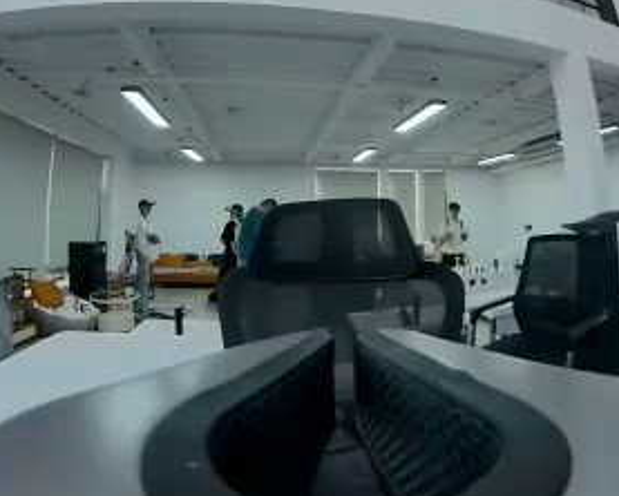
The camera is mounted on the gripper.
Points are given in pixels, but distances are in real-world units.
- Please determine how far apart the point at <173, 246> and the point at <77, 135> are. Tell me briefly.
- Straight line: 2.37 meters.
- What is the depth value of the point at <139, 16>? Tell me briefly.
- Estimated at 1.64 meters.
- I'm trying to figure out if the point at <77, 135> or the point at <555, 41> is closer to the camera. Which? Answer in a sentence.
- The point at <555, 41> is closer to the camera.
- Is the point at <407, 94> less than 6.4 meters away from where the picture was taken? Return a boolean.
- true
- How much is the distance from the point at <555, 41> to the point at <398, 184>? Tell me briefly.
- About 3.97 meters, straight-line.
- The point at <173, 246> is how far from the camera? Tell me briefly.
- 5.70 meters.
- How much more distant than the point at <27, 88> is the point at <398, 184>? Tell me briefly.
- Roughly 2.75 meters.
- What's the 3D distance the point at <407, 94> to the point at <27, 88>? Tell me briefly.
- Just about 4.50 meters.
